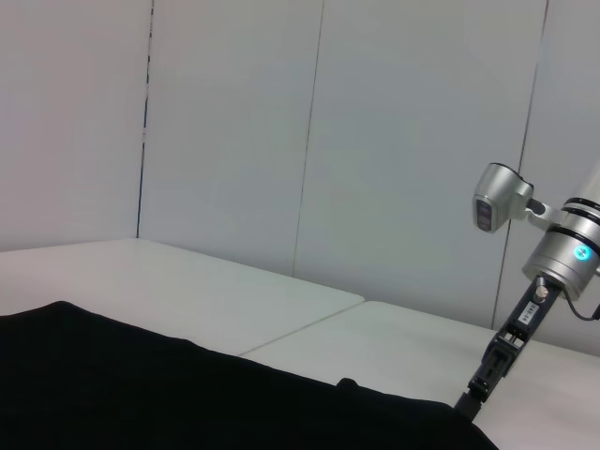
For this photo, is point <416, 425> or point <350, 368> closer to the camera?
Point <416, 425>, it seems.

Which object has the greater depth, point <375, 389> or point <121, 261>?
That's point <121, 261>.

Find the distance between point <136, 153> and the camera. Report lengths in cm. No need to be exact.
Somewhere near 118 centimeters.

